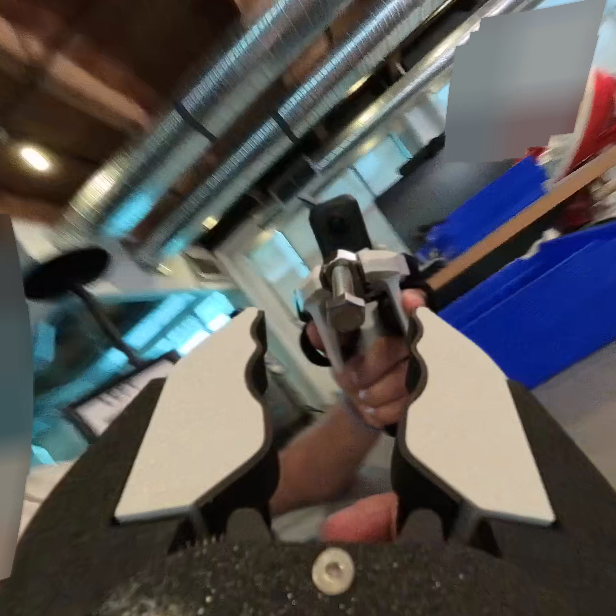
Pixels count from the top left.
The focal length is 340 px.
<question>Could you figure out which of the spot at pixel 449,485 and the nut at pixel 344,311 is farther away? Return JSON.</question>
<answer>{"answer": "nut at pixel 344,311"}</answer>
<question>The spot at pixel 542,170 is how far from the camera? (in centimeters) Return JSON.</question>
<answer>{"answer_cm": 84.6}</answer>
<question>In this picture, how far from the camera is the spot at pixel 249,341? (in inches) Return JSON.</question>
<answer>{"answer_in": 4.2}</answer>
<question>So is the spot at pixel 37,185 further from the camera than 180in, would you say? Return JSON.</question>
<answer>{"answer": false}</answer>
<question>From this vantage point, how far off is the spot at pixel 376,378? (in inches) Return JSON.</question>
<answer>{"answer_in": 9.1}</answer>
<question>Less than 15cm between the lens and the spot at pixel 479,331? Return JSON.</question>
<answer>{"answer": false}</answer>
